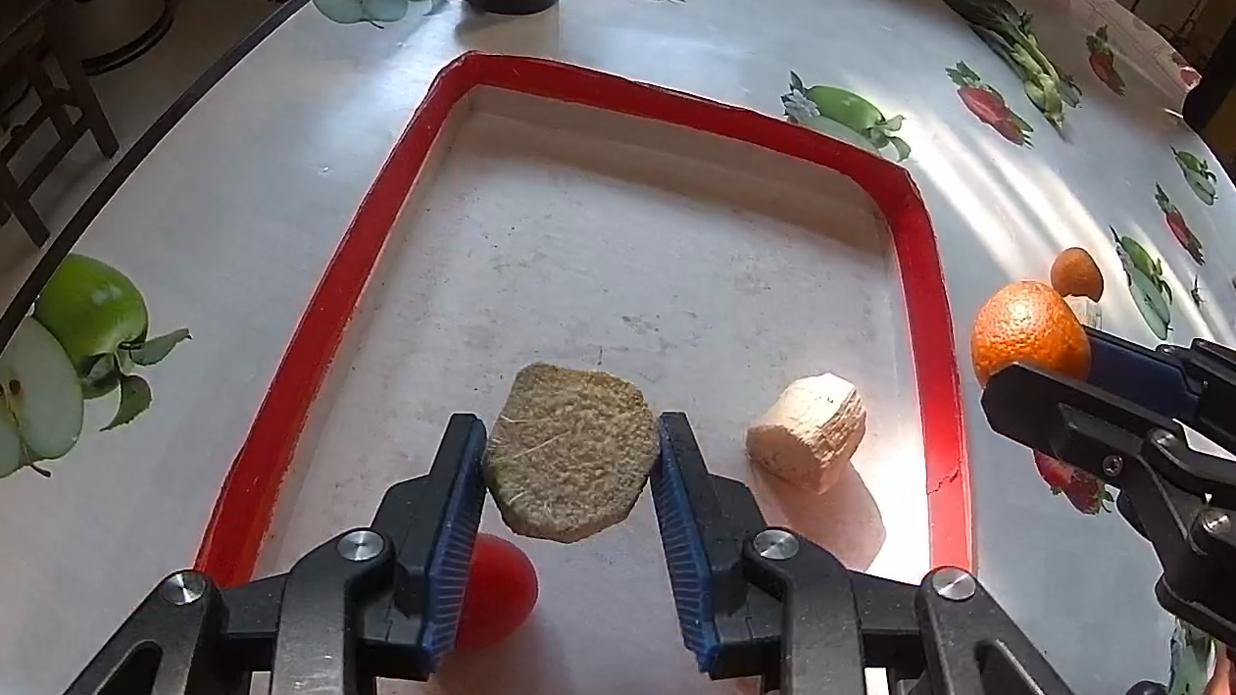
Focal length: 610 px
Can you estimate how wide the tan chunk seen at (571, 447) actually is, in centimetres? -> 2.8 cm
